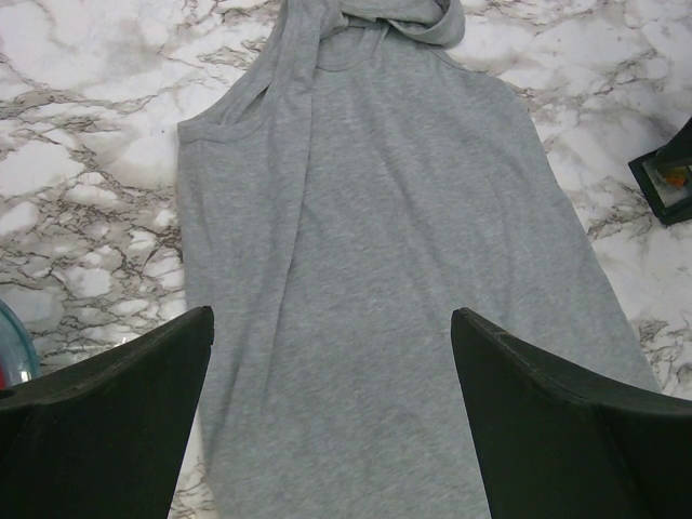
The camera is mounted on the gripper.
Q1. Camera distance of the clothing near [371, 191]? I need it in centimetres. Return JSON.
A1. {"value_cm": 37.9}

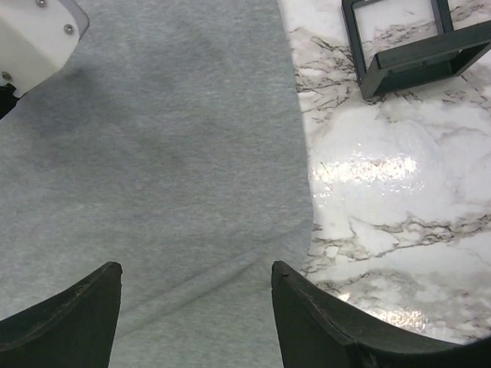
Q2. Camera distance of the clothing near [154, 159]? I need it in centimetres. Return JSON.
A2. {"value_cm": 32.9}

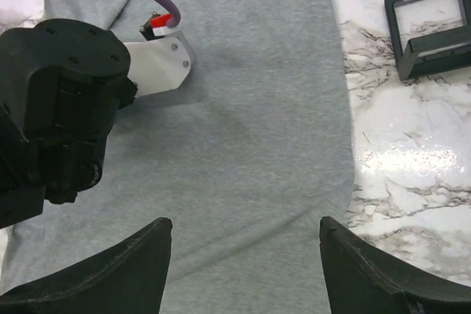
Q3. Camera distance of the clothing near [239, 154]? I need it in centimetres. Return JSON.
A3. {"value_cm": 35.1}

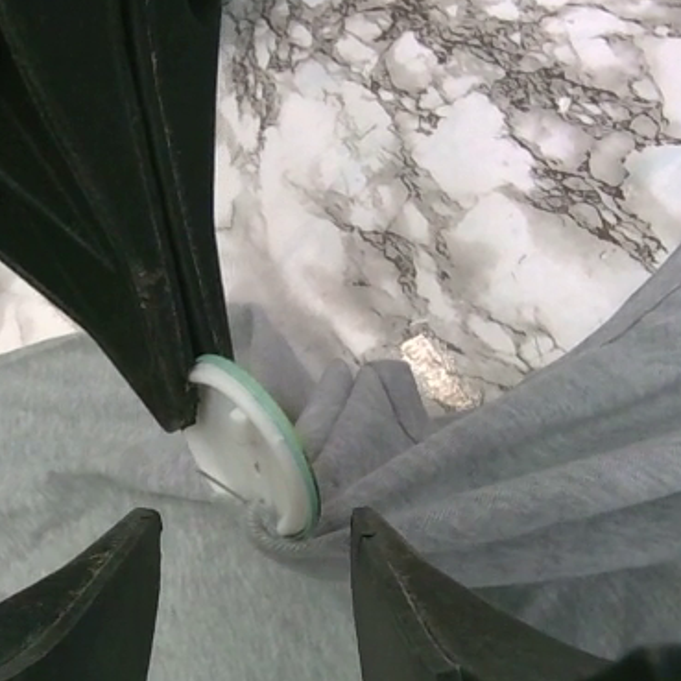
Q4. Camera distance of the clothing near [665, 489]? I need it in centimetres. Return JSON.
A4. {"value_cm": 18.6}

